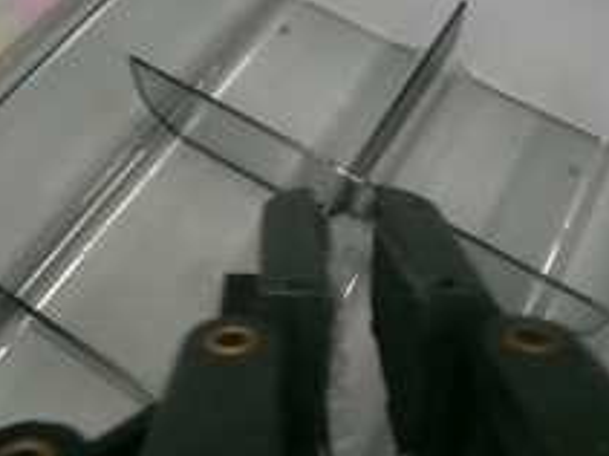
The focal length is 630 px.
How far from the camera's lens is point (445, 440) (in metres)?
0.079

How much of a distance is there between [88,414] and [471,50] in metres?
0.131

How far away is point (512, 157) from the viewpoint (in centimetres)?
16.5

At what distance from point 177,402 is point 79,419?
84 millimetres

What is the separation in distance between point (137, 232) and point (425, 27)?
0.094 metres

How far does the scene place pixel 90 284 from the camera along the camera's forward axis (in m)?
0.146

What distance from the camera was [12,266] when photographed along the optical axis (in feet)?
0.479

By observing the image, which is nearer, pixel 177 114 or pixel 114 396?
pixel 114 396

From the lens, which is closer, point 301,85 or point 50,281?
point 50,281

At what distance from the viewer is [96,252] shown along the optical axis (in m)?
0.149

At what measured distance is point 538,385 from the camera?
0.062 meters

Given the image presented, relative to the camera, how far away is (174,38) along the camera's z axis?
15.9 centimetres

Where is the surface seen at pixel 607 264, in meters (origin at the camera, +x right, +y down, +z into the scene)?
(0.073, 0.009, 0.154)

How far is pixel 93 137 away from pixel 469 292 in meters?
0.105

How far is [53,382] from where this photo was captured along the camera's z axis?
13.6 cm

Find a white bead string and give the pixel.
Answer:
(347, 336)

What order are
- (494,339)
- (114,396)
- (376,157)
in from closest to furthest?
(494,339) < (114,396) < (376,157)

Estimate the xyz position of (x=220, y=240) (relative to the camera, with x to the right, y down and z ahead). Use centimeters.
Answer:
(-2.0, 0.3, 15.2)
